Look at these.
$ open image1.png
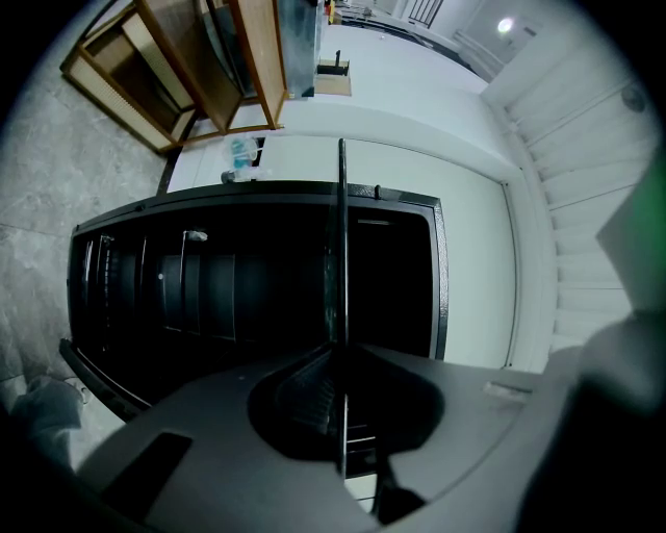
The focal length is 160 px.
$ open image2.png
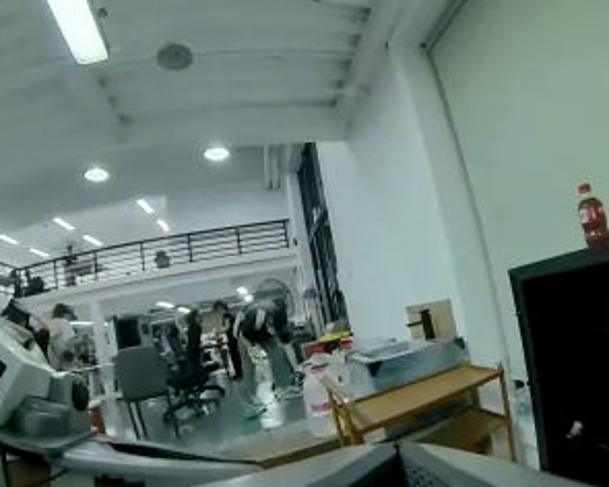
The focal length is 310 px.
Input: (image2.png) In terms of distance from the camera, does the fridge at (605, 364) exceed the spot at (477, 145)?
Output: no
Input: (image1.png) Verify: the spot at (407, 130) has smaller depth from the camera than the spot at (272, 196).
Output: no
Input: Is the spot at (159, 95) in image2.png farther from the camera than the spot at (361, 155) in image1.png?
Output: yes
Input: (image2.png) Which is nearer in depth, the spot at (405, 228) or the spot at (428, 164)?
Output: the spot at (428, 164)
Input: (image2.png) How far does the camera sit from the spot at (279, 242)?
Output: 529.9 centimetres
